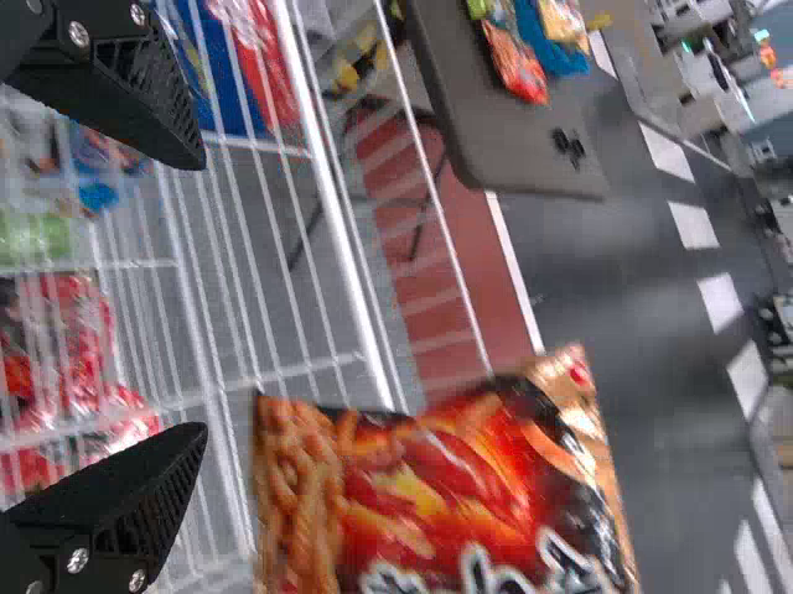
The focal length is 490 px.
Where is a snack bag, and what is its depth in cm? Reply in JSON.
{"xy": [435, 495], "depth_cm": 23.1}
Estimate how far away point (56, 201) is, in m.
0.451
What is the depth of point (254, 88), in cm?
39.1
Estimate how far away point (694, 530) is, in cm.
319.3
